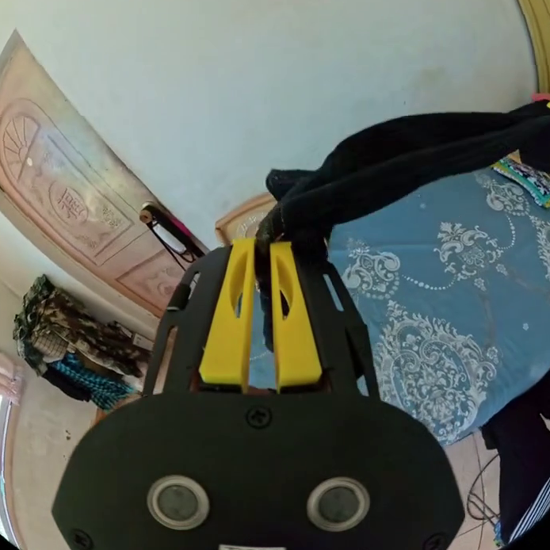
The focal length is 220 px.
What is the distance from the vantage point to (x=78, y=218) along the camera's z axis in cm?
88.2

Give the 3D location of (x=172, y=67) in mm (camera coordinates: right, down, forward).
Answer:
(-314, -640, 449)

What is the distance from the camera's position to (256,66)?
48.6cm

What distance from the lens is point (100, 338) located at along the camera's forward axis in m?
1.242

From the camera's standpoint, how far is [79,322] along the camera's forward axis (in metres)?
1.153

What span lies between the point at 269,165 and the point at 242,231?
29.0cm

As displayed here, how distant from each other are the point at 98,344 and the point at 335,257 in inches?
62.90

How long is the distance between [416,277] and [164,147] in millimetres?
995

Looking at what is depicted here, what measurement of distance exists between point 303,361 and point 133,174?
1001 millimetres

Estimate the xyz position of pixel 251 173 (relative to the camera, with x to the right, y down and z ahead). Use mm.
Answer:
(-84, -378, 770)

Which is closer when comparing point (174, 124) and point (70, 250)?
point (174, 124)

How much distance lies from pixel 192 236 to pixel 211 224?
0.128 metres

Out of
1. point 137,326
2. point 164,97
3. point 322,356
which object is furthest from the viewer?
point 137,326

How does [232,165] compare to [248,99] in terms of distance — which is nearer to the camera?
[248,99]

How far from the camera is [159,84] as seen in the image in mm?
482

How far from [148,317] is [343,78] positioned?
1.903m

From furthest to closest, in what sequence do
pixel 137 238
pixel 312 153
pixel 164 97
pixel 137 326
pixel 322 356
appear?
pixel 137 326 > pixel 137 238 > pixel 312 153 > pixel 164 97 > pixel 322 356

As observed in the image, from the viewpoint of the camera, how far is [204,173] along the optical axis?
29.74 inches

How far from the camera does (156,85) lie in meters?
0.482

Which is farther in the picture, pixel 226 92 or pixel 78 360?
pixel 78 360

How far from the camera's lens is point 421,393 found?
484 mm

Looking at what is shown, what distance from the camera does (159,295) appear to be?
4.622 ft

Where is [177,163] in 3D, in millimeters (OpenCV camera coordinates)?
(-361, -410, 710)
